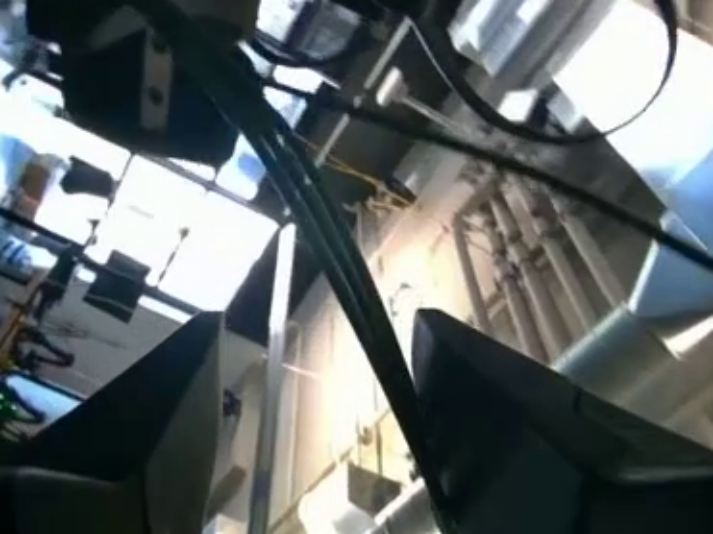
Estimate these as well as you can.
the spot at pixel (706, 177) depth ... 1.9m
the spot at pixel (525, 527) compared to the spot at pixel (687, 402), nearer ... The spot at pixel (525, 527)
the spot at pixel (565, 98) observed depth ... 2.7m
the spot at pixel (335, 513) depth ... 2.9m
